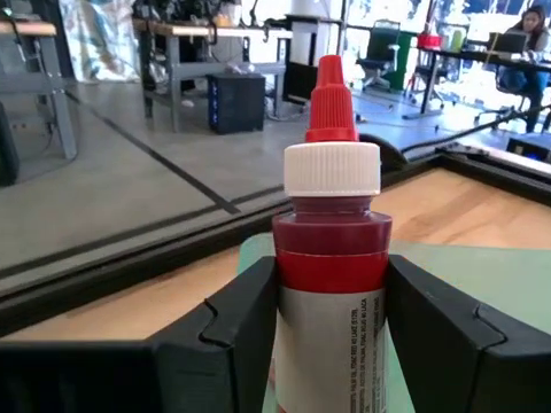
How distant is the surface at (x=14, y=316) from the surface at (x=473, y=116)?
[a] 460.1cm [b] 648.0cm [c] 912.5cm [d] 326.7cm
a
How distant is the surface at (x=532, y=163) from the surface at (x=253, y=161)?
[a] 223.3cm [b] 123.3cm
a
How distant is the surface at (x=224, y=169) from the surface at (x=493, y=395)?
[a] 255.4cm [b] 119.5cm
a
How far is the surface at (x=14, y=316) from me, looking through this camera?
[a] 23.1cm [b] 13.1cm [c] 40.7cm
a
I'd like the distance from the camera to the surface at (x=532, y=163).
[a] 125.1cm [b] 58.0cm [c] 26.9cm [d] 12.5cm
b
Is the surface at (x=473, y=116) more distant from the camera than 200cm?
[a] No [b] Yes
b
